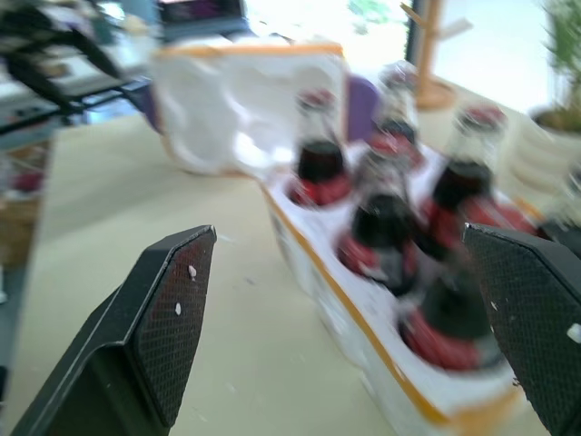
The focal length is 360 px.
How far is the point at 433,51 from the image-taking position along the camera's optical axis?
0.663 meters

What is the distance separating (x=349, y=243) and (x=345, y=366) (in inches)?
4.45

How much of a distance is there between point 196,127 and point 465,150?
0.356 m

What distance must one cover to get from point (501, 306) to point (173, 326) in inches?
2.88

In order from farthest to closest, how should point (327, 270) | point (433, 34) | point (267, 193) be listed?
point (433, 34) > point (267, 193) > point (327, 270)

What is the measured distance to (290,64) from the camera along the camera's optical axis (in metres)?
0.426

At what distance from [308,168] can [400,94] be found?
0.112m

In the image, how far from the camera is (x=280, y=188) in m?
0.330

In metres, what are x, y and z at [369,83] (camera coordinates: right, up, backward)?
(0.112, 0.179, -0.478)

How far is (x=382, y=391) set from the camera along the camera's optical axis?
23.8 centimetres

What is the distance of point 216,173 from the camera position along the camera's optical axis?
53.7cm

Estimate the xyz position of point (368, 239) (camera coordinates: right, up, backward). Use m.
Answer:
(0.057, -0.015, -0.247)

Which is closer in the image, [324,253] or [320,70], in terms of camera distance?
[324,253]

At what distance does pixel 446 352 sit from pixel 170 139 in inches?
17.49

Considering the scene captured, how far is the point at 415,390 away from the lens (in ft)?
0.601

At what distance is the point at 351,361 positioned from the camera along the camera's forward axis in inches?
11.37

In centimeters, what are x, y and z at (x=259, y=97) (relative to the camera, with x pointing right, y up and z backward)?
(-3.4, 15.2, -45.8)

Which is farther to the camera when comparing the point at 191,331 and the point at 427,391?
the point at 427,391

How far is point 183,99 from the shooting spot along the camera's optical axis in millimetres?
471

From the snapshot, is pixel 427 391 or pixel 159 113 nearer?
pixel 427 391

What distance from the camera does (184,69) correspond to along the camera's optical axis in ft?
1.456

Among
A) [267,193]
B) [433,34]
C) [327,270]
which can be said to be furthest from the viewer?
[433,34]

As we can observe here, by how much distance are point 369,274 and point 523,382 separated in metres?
0.182
